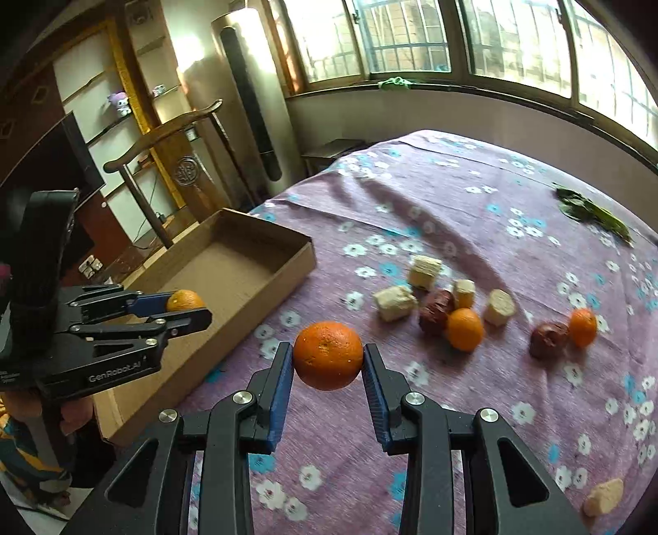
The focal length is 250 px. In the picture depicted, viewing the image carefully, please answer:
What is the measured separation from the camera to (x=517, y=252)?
237 mm

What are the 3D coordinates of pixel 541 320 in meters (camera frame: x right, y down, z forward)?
(0.209, 0.036, 0.176)

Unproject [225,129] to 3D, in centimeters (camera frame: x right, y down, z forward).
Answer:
(-80.0, -123.9, 163.2)

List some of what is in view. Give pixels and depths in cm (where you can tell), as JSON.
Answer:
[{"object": "box", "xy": [230, 267], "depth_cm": 31.4}, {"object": "purple tablecloth", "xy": [472, 214], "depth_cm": 30.1}, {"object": "pale chunk", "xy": [604, 496]}]

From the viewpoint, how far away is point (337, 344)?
10.6cm

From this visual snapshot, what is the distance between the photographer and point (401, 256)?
0.278 metres

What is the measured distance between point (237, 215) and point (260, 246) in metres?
0.065

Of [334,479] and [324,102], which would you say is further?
[324,102]

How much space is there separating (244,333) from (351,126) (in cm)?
167.0

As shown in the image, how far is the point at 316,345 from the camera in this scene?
0.348 feet

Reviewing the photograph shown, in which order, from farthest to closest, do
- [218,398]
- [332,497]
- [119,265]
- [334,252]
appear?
[119,265], [334,252], [218,398], [332,497]

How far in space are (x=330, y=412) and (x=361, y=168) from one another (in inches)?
16.94

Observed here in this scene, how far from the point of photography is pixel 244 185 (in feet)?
2.816

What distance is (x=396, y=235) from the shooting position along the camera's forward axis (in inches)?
11.89

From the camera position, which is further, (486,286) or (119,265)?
(119,265)

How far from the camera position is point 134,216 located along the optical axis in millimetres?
1548

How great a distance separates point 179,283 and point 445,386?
1.143 ft

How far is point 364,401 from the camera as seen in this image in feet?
0.584
